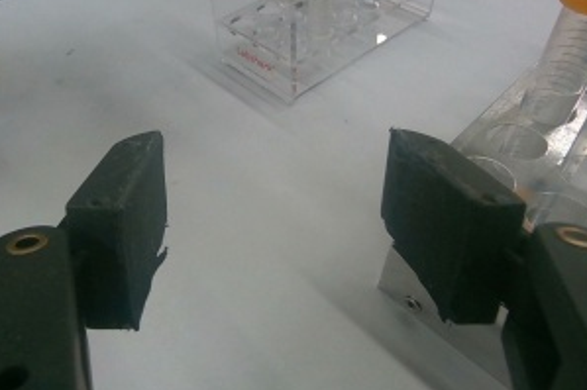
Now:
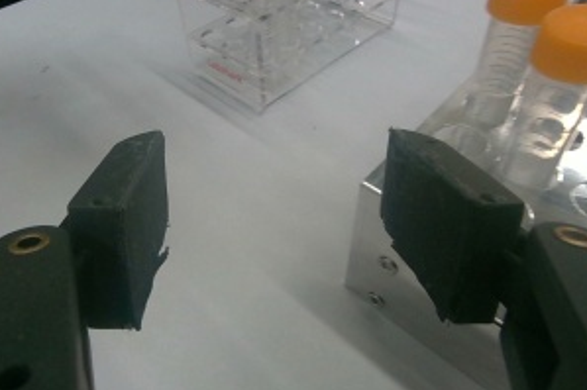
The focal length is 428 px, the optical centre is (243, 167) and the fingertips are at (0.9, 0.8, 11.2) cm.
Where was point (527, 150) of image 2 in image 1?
out of view
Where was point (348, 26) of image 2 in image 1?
[383, 16]
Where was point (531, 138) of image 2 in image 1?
out of view
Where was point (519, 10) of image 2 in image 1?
out of view
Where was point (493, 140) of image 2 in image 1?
[553, 142]
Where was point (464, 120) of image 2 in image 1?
[518, 119]
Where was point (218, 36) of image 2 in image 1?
[248, 23]
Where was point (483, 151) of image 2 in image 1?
[542, 154]
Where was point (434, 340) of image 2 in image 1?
[468, 346]
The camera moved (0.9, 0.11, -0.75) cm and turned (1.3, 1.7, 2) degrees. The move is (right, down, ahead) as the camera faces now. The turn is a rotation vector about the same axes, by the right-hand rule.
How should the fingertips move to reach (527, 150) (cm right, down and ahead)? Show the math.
Same point in image 1: out of view, so can't triangulate
Depth ≈ 13.1 cm
Right of the camera = (x − centre x) × depth ÷ focal length = (527 − 243) × 13.1 ÷ 428 = 8.7 cm
Down from the camera = (y − centre y) × depth ÷ focal length = (150 − 167) × 13.1 ÷ 428 = -0.5 cm
From the fingertips = (right, down, depth) − fingertips = (8.7, -0.5, 13.1) − (0.9, 0.8, 11.2) = (7.8, -1.3, 1.9) cm
Between the fingers? no
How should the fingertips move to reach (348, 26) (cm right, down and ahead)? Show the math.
Same point in image 1: (383, 16)
Lens distortion: small
Without the rotation = (383, 16) rotated by (-1.3, -1.7, -2) degrees = (363, 24)
Shift in x = 363 − 348 = 15 px
Pixels from centre = 363 − 243 = 120 px
Depth = (focal length × move right − pixels from centre × move ahead) ÷ shift = (428 × 0.9 − 120 × (-0.75)) ÷ 15 = (385.2 − (-90)) ÷ 15 = 475.2 ÷ 15 = 31.7 cm
Right of the camera ≈ 7.8 cm
Down from the camera ≈ -10.6 cm
From the fingertips = (right, down, depth) − fingertips = (7.8, -10.6, 31.7) − (0.9, 0.8, 11.2) = (6.9, -11.4, 20.5) cm
Between the fingers? no
